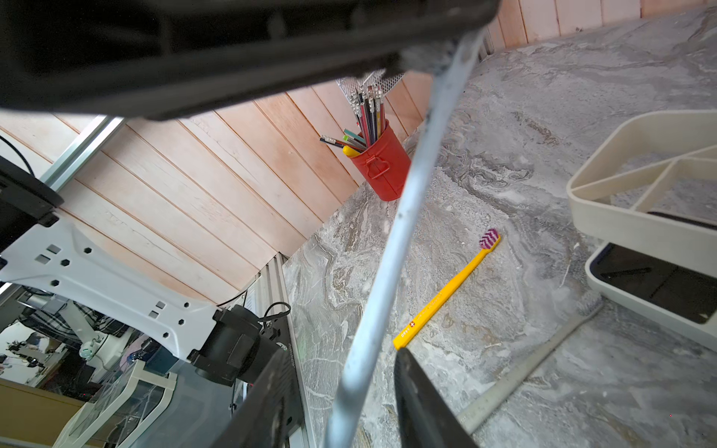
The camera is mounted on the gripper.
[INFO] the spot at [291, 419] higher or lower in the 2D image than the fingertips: Lower
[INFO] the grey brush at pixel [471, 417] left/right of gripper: Right
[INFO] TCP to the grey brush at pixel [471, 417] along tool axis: 2.6 inches
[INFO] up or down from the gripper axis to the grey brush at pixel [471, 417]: Down
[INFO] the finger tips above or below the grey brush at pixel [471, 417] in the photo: Above
